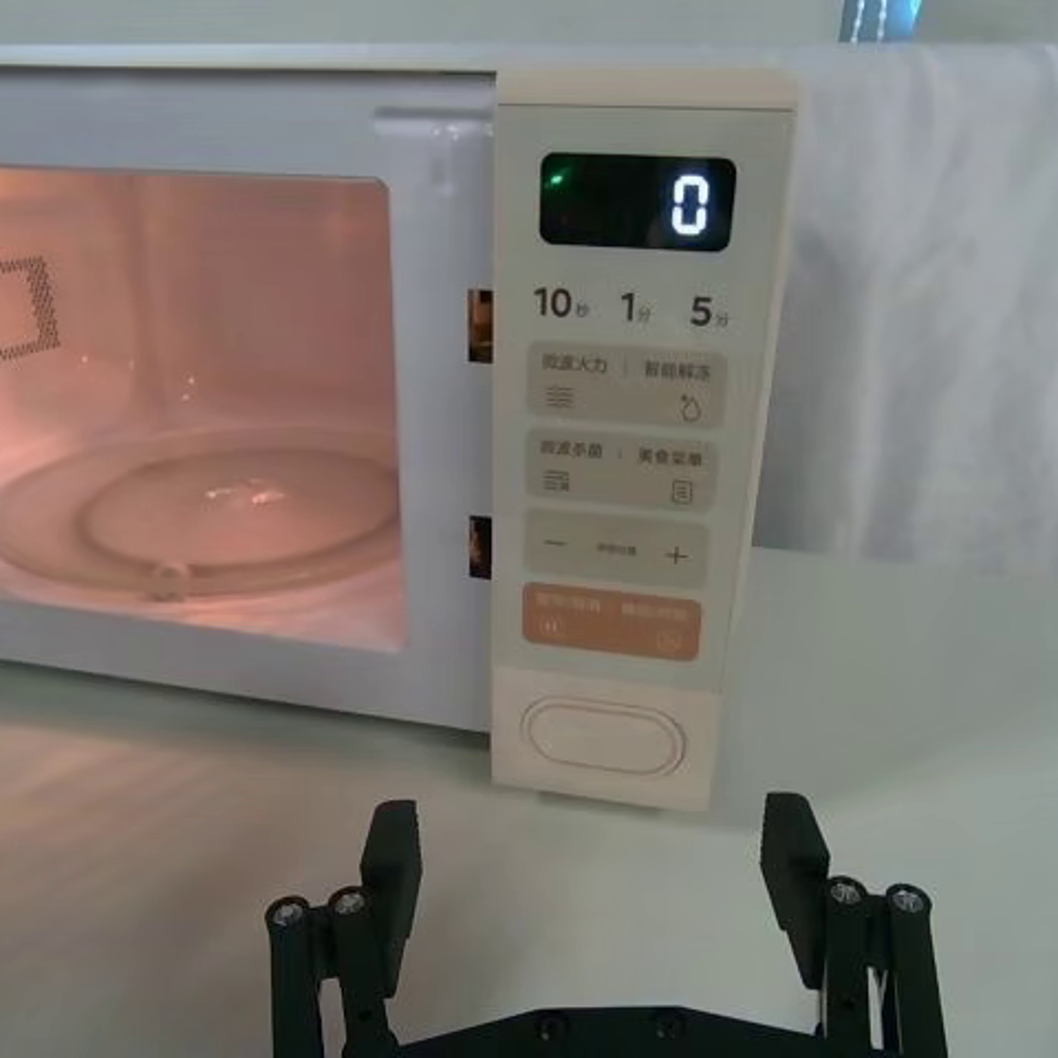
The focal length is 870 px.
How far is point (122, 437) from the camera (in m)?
0.548
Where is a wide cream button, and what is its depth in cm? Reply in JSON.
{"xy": [602, 737], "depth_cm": 30.4}
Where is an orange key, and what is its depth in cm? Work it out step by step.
Position in the image: (611, 622)
Endpoints: (523, 612), (700, 631)
Size in the image = sqrt((700 - 523)^2 + (631 - 612)^2) = 178 px
Real size ≈ 5.9 cm
Depth = focal length * real size / size in the image = 870 * 5.9 / 178 = 28.8 cm
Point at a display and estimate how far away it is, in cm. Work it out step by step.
Position in the image: (640, 203)
Endpoints: (542, 199), (733, 205)
Size in the image = sqrt((733 - 542)^2 + (205 - 199)^2) = 191 px
Real size ≈ 5.2 cm
Depth = focal length * real size / size in the image = 870 * 5.2 / 191 = 23.7 cm
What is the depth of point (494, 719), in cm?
31.1
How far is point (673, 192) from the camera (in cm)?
23.3
